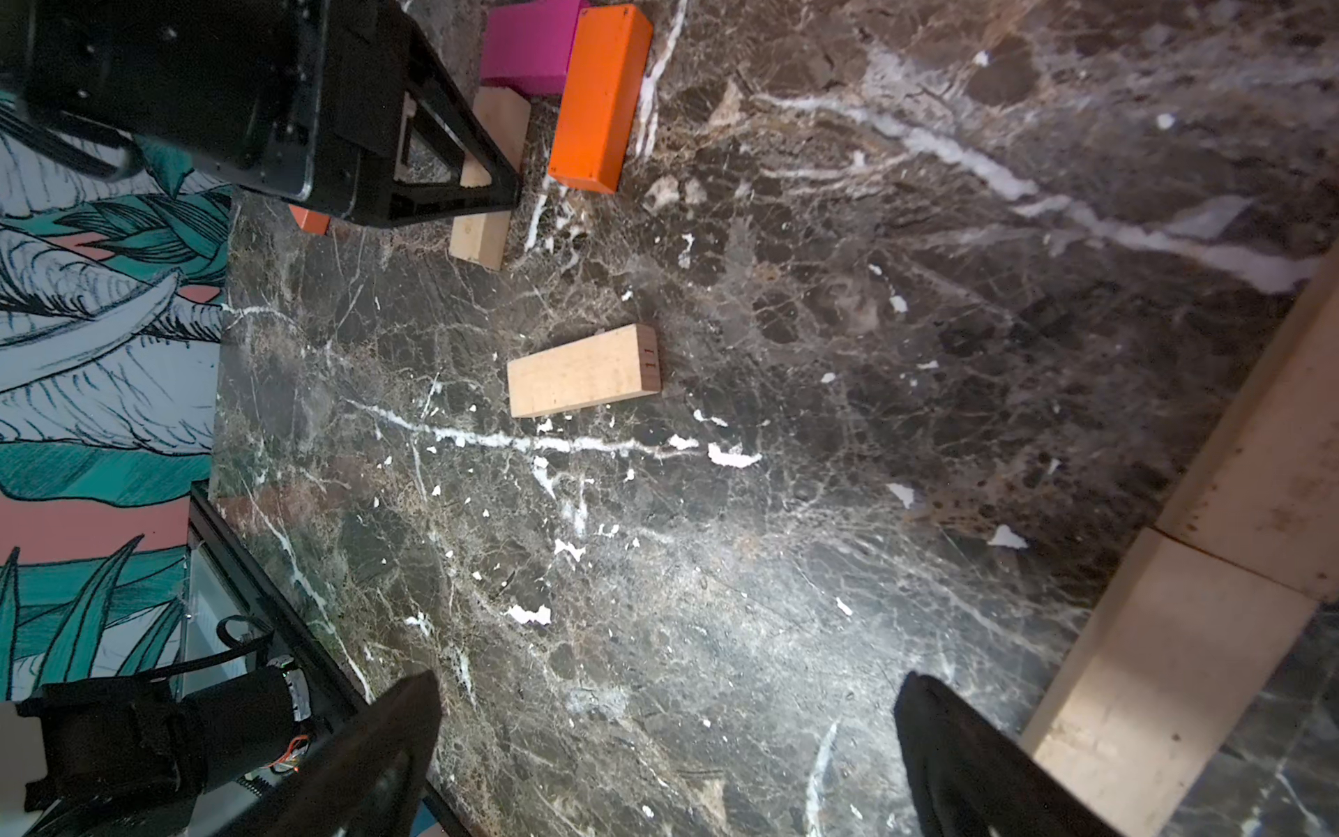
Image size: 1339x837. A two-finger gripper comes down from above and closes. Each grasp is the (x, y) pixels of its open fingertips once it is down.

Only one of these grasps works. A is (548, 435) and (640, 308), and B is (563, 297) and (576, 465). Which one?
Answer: B

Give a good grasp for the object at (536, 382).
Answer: [[580, 322], [591, 433]]

